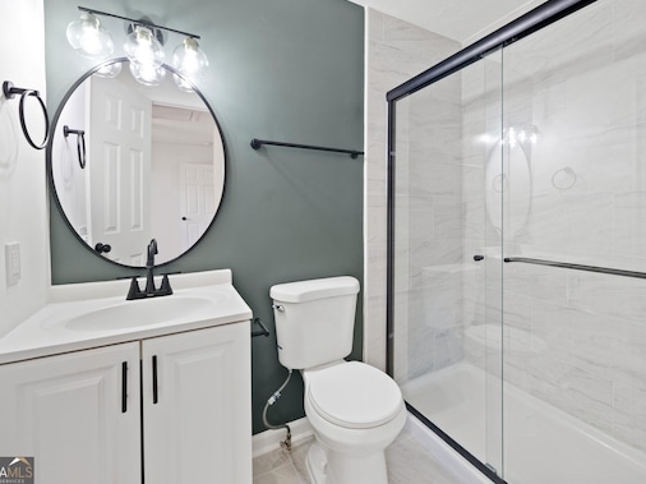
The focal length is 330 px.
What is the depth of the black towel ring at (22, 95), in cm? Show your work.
Edge pixels: (7, 80), (43, 150)
True size: about 22.0 cm
Size in the image = sqrt((43 - 7)^2 + (150 - 80)^2) = 79 px
Depth = focal length * true size / size in the image = 330 * 22.0 / 79 = 91.9 cm
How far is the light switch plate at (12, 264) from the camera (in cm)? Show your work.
Edge pixels: (12, 242), (13, 286)
True size: about 12.7 cm
Size in the image = sqrt((13 - 12)^2 + (286 - 242)^2) = 44 px
Depth = focal length * true size / size in the image = 330 * 12.7 / 44 = 95.2 cm
